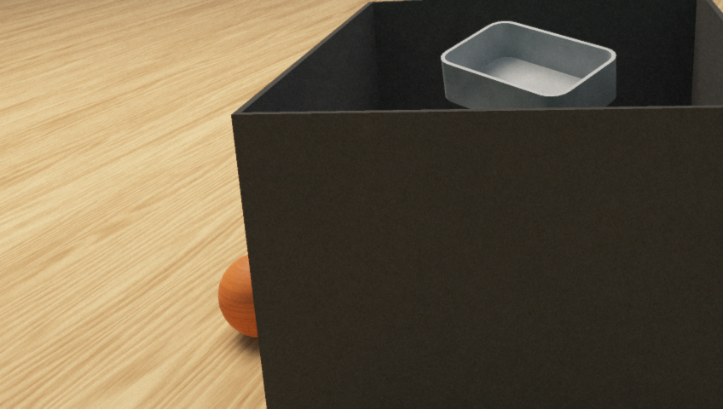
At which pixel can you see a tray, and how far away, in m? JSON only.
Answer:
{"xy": [528, 68], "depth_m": 0.784}

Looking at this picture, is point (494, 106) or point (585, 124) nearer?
point (585, 124)

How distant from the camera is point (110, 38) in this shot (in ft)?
6.992

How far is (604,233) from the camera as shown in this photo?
0.518 meters

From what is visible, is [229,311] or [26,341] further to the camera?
[26,341]

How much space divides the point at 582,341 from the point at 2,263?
24.34 inches

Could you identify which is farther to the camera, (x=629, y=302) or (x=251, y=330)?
(x=251, y=330)

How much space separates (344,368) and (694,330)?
205 millimetres

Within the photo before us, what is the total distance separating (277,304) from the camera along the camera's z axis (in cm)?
57.6

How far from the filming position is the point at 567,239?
0.523m

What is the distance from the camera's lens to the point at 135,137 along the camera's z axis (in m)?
1.336

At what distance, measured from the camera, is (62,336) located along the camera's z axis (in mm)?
777

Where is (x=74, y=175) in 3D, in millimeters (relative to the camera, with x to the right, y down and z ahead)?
(-359, -37, 1190)

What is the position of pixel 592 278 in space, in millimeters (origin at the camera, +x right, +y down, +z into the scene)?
(129, 41, 528)

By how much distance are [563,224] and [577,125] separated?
56 mm

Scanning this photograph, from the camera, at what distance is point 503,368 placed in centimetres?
56.0

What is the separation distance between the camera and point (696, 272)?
20.28 inches

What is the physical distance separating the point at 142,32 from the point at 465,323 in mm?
1777
